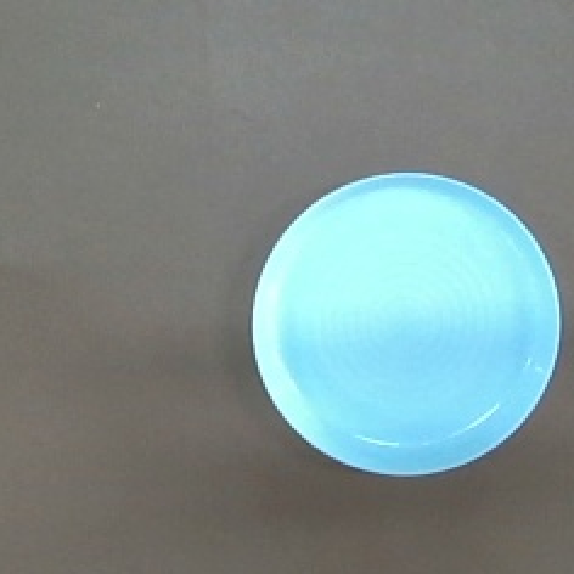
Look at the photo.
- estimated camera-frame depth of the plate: 22.9 inches
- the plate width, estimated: 7.3 inches
